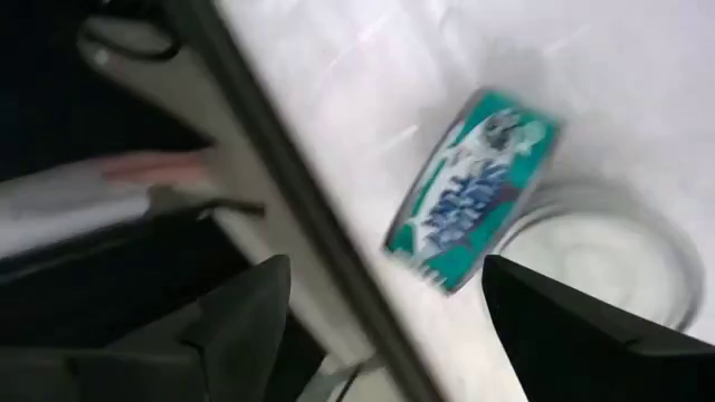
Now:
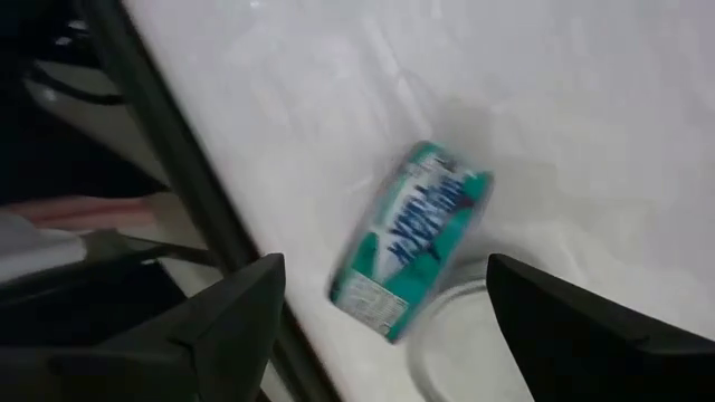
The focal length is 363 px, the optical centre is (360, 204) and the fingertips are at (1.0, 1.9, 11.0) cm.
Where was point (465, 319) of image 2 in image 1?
[550, 242]
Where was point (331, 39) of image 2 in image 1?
out of view
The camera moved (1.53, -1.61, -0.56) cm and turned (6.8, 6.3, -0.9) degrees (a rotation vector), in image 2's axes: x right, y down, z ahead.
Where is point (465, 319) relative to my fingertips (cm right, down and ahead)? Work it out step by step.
In image 1: (550, 242)
Lens distortion: small
Without the rotation = (550, 242) rotated by (-6.8, -6.3, 0.9) degrees = (504, 286)
Parallax in x = 504 - 465 = 39 px
Pixels from centre = 504 - 360 = 144 px
Depth = (focal length * move right - pixels from centre * move ahead) / parallax = (363 * 1.53 - 144 * (-0.56)) / 39 = (555.39 - (-80.64)) / 39 = 636.03 / 39 = 16.3 cm
Right of the camera = (x - centre x) * depth / focal length = (465 - 360) * 16.3 / 363 = 4.7 cm
Down from the camera = (y - centre y) * depth / focal length = (319 - 204) * 16.3 / 363 = 5.2 cm
From the fingertips = (right, down, depth) - fingertips = (4.7, 5.2, 16.3) - (1.0, 1.9, 11.0) = (3.7, 3.3, 5.3) cm
Between the fingers? no
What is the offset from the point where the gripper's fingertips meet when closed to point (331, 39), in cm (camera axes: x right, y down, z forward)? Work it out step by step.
In image 1: out of view, so can't triangulate
Estimated depth: about 19.7 cm
Right of the camera = (x - centre x) * depth / focal length = (331 - 360) * 19.7 / 363 = -1.6 cm
Down from the camera = (y - centre y) * depth / focal length = (39 - 204) * 19.7 / 363 = -9.0 cm
From the fingertips = (right, down, depth) - fingertips = (-1.6, -9.0, 19.7) - (1.0, 1.9, 11.0) = (-2.6, -10.9, 8.7) cm
Between the fingers? no
